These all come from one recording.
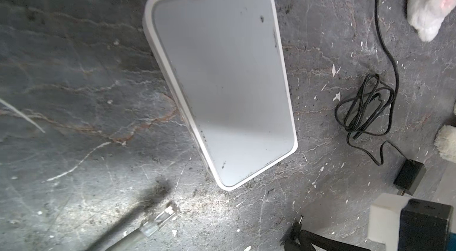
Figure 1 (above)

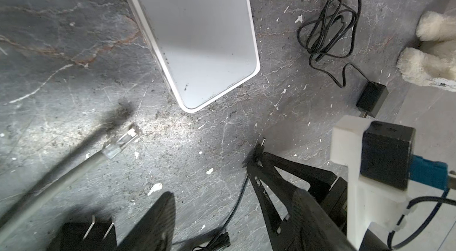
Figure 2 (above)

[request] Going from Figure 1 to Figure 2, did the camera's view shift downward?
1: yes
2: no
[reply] 1: yes
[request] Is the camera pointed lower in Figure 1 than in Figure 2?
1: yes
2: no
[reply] 2: no
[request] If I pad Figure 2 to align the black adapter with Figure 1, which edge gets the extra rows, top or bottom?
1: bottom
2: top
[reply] 2: top
